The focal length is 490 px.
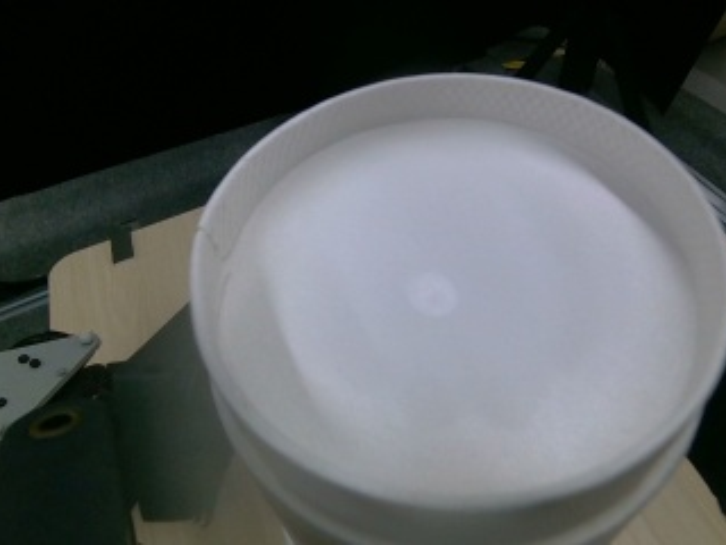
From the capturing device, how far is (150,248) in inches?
20.39

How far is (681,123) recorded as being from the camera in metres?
1.554

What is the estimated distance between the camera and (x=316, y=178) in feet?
0.295

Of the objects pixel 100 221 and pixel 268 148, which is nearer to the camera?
pixel 268 148

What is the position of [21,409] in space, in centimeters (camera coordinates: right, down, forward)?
(-16.1, 6.5, 24.5)

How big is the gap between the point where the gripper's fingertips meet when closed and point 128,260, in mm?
474

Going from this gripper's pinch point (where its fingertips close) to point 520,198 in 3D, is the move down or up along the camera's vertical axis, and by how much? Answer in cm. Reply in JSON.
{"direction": "up", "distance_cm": 2.0}

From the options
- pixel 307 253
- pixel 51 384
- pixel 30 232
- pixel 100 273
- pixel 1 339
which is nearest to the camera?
pixel 307 253

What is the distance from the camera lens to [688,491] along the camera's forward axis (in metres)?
0.317

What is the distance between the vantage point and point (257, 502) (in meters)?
0.352

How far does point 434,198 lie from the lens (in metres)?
0.089

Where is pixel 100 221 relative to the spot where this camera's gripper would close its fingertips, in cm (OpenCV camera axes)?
(-80.8, -16.2, 144.2)

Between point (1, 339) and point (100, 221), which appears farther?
point (100, 221)

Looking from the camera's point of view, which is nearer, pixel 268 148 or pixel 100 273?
pixel 268 148

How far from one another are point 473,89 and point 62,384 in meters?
0.255

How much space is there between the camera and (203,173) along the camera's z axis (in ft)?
5.329

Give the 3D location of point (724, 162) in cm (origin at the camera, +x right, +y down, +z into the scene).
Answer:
(112.0, -34.1, 143.4)

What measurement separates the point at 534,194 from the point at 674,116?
187.6cm

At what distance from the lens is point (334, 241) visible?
0.277 feet

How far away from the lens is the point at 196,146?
1.707 meters

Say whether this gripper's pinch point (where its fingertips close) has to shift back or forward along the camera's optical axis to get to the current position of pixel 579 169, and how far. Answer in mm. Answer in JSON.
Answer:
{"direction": "back", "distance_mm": 23}

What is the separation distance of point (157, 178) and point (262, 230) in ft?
5.604

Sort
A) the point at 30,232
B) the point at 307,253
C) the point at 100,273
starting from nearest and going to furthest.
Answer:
the point at 307,253, the point at 100,273, the point at 30,232

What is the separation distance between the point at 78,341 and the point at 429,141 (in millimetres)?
239

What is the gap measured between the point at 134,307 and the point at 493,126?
0.453m

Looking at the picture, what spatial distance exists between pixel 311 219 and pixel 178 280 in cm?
43.5

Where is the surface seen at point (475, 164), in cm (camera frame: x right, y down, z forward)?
(2.1, -2.0, 9.2)
